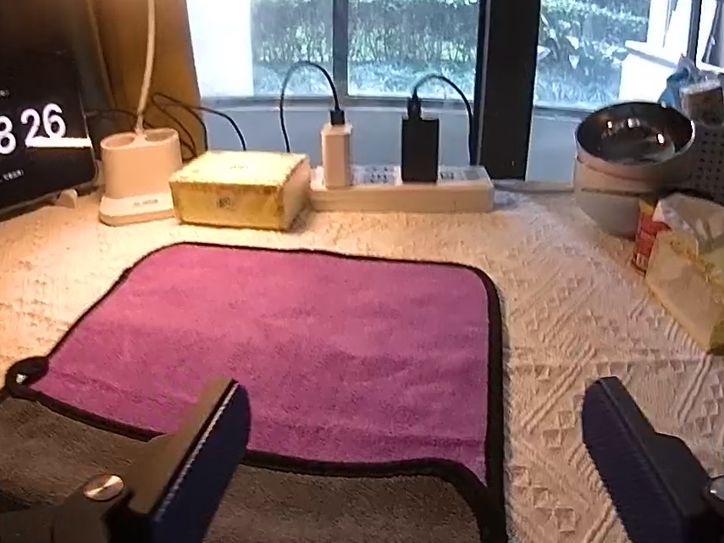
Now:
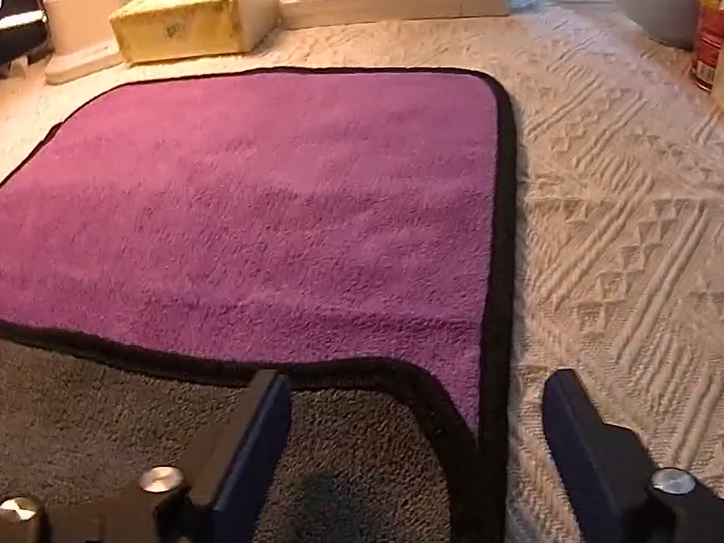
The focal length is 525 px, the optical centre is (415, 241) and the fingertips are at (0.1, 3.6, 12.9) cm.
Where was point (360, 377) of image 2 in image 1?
[418, 469]
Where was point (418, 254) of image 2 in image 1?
[442, 400]
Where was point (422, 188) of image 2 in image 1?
[440, 356]
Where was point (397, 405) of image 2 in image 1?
[443, 482]
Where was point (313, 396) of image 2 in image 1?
[389, 480]
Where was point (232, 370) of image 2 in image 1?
[331, 467]
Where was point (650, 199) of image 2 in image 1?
[593, 363]
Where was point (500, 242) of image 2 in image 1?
[494, 392]
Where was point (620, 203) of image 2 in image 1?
[572, 366]
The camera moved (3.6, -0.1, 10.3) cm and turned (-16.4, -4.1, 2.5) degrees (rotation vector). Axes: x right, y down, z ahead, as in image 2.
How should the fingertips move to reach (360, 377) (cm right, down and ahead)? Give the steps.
Same point in image 1: (418, 469)
Lens distortion: noticeable, but triangulation still works here
Corrected for the turn = (418, 469) rotated by (16.4, 4.1, -2.5) degrees = (460, 306)
Shift in x = 460 − 360 = 100 px
Pixels from centre = 460 − 415 = 45 px
Depth = (focal length × move right − pixels from centre × move ahead) / shift = (525 × 3.6 − 45 × 10.3) / 100 = (1890 − 463.5) / 100 = 1426.5 / 100 = 14.3 cm
Right of the camera = (x − centre x) × depth / focal length = (360 − 415) × 14.3 / 525 = -1.5 cm
Down from the camera = (y − centre y) × depth / focal length = (377 − 241) × 14.3 / 525 = 3.7 cm
From the fingertips = (right, down, depth) − fingertips = (-1.5, 3.7, 14.3) − (0.1, 3.6, 12.9) = (-1.6, 0.1, 1.4) cm
Between the fingers? maybe
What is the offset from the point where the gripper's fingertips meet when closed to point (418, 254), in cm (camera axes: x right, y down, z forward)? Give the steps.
Same point in image 1: (442, 400)
Lens distortion: small
Corrected for the turn = (442, 400) rotated by (16.4, 4.1, -2.5) degrees = (482, 244)
Shift in x = 482 − 418 = 64 px
Pixels from centre = 482 − 415 = 67 px
Depth = (focal length × move right − pixels from centre × move ahead) / shift = (525 × 3.6 − 67 × 10.3) / 64 = (1890 − 690.1) / 64 = 1199.9 / 64 = 18.7 cm
Right of the camera = (x − centre x) × depth / focal length = (418 − 415) × 18.7 / 525 = 0.1 cm
Down from the camera = (y − centre y) × depth / focal length = (254 − 241) × 18.7 / 525 = 0.5 cm
From the fingertips = (right, down, depth) − fingertips = (0.1, 0.5, 18.7) − (0.1, 3.6, 12.9) = (0.0, -3.1, 5.8) cm
Between the fingers? no
